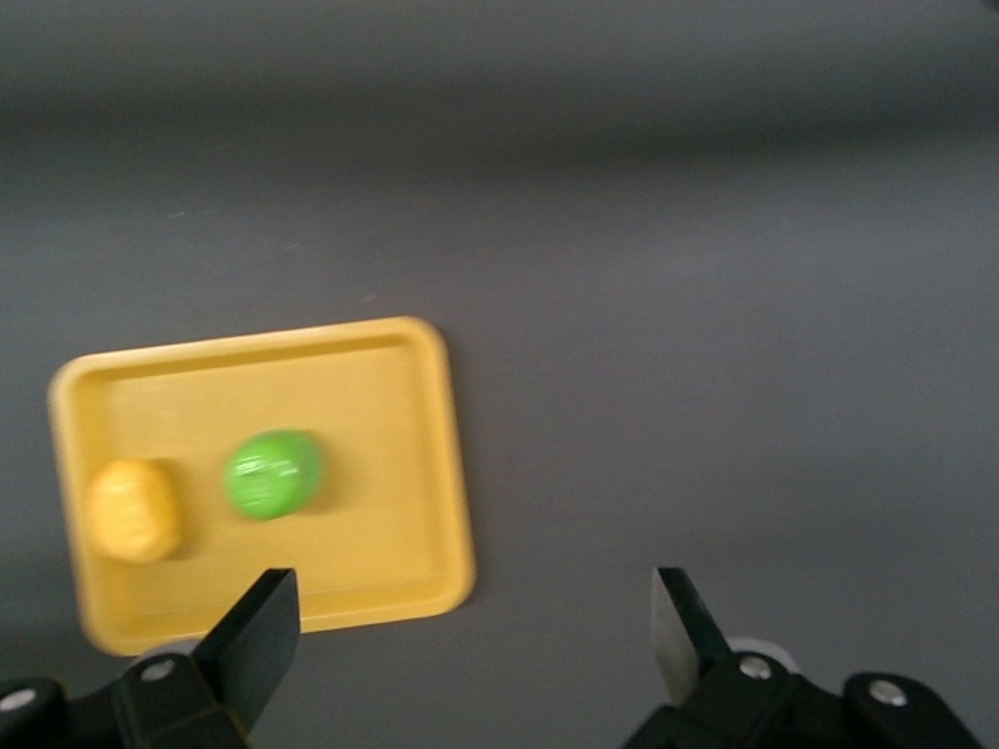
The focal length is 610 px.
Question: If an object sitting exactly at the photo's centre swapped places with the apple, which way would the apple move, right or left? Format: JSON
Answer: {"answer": "right"}

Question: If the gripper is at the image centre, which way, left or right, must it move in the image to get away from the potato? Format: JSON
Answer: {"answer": "right"}

